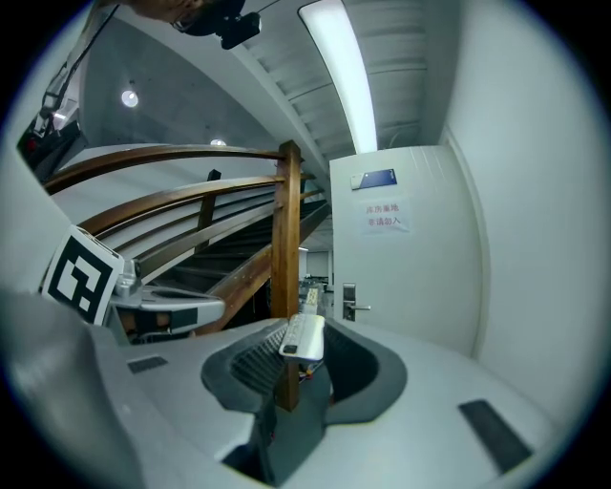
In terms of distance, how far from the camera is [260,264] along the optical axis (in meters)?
0.891

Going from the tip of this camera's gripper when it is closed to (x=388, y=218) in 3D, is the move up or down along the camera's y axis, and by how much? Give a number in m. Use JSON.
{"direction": "up", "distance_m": 0.207}

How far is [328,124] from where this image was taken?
110.8cm

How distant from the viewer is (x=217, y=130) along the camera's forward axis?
1.466 metres

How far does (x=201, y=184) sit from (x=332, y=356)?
653 millimetres

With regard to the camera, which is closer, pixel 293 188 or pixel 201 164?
pixel 293 188

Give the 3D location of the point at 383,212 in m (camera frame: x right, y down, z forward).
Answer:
(0.428, -0.188, 0.744)

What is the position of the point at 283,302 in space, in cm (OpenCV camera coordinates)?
(-15.5, 36.6, 89.9)

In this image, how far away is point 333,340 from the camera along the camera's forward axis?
8.2cm

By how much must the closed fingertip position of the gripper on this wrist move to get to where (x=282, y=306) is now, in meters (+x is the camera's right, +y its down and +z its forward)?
(-0.156, 0.341, 0.792)

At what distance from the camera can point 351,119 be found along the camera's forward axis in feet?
2.553

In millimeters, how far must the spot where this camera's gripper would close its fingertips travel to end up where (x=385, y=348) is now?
69

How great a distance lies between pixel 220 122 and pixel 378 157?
1.980 m

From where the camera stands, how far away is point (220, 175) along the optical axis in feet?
5.818

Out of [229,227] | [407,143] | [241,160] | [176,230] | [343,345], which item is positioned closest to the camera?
[343,345]

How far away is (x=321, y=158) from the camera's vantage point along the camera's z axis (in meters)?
1.442

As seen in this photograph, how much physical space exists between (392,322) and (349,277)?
34.1 centimetres

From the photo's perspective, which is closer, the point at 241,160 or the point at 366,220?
the point at 366,220

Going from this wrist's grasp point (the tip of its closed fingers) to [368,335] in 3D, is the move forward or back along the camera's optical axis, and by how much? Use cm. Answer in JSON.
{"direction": "back", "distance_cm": 3.8}

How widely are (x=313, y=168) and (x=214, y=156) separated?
1.140 meters

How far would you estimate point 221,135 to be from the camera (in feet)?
5.159

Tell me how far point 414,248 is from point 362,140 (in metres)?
0.900

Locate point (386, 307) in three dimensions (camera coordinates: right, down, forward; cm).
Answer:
(42.1, 32.4, 67.9)

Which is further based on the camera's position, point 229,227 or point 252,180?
point 252,180

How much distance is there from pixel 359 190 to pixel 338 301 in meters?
0.673

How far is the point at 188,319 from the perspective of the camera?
0.363ft

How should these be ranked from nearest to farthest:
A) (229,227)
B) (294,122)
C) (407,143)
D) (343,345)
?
(343,345)
(229,227)
(294,122)
(407,143)
